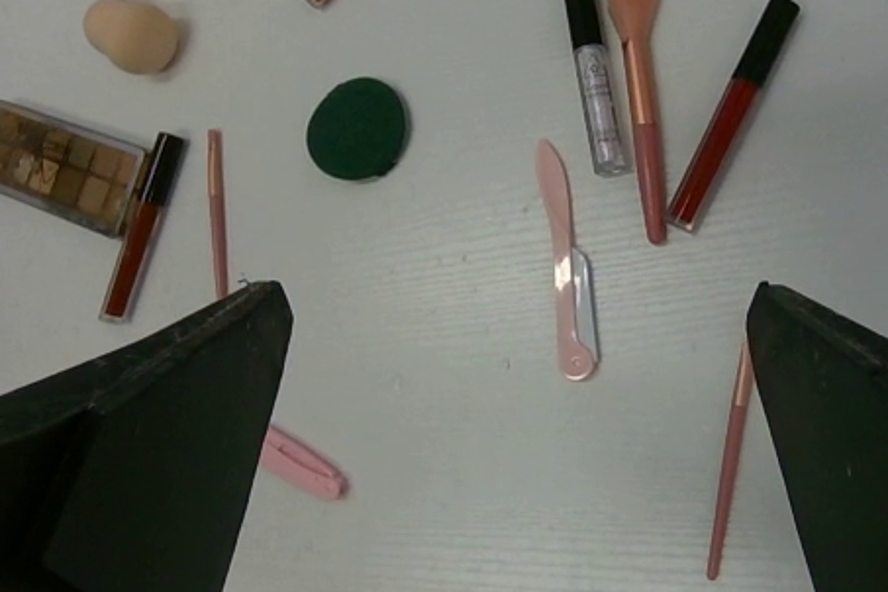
To drag the eyeshadow palette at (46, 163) away from the centre of the photo, which way should it be pulled, right or left? Answer: Left.
A puck slides from the eyeshadow palette horizontally toward the right border of the image. Will it go over the image's central vertical line? Answer: Yes.
